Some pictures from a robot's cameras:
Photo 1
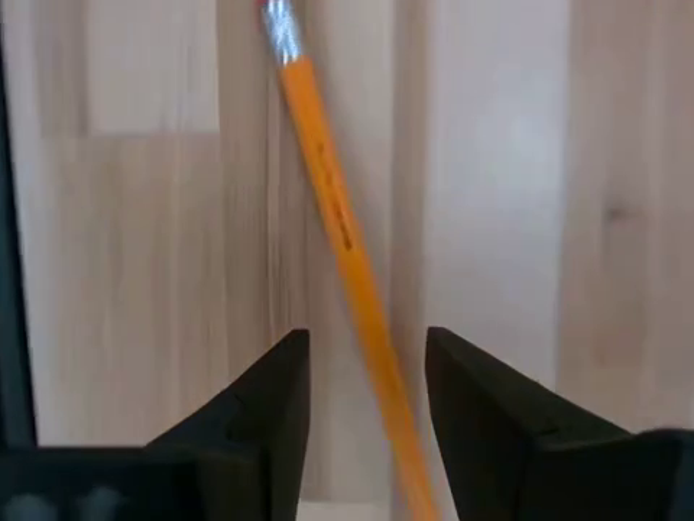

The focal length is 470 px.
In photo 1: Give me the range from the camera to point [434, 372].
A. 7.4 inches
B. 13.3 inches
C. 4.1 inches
C.

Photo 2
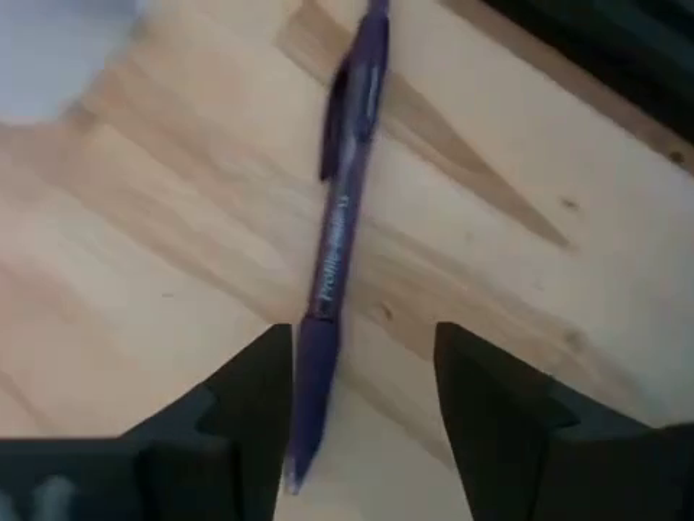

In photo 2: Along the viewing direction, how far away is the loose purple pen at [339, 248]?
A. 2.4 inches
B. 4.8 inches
B.

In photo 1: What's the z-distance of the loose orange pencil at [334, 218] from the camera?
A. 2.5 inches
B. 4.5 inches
B.

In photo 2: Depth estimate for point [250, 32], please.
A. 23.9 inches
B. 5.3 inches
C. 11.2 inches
B.

